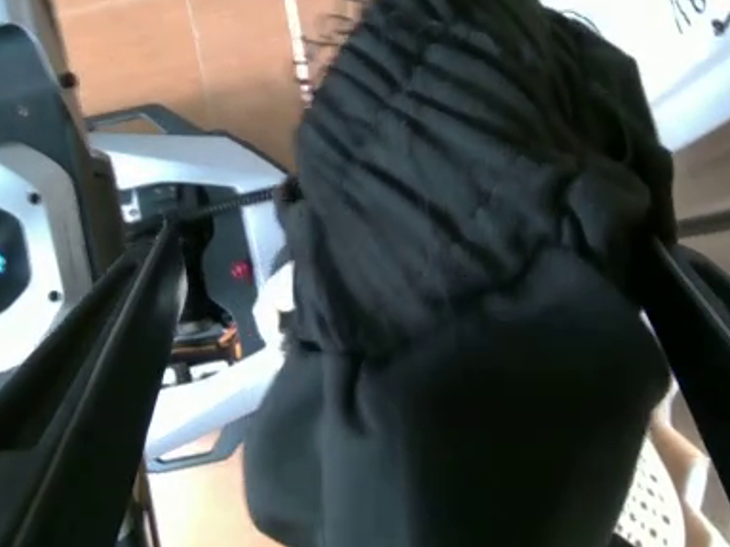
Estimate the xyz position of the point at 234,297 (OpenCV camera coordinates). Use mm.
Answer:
(-216, 39, 1011)

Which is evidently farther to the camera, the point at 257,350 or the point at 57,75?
the point at 257,350

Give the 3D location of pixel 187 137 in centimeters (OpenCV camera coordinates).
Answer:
(-29.3, -22.3, 100.9)

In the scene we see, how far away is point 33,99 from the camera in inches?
15.40

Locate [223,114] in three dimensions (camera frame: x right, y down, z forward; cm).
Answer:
(-29.1, -32.4, 125.8)

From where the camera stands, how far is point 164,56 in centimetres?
125.8

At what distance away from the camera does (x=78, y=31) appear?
125.6 cm

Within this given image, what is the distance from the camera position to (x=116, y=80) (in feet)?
4.136

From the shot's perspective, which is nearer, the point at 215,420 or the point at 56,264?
the point at 56,264

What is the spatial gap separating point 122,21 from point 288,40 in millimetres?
343

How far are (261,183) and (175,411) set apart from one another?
0.392 metres

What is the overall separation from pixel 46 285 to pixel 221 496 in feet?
3.232

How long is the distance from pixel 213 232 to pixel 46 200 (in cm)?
64.0

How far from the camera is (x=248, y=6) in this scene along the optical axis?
4.120 ft

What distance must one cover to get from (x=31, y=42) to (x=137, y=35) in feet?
3.211

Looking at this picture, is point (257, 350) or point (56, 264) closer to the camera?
point (56, 264)

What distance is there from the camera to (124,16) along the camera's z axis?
1258 millimetres

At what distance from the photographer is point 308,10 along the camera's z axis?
125.6 centimetres

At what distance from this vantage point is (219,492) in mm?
1245

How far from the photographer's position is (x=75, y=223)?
38.9 cm

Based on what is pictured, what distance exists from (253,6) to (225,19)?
0.211 ft
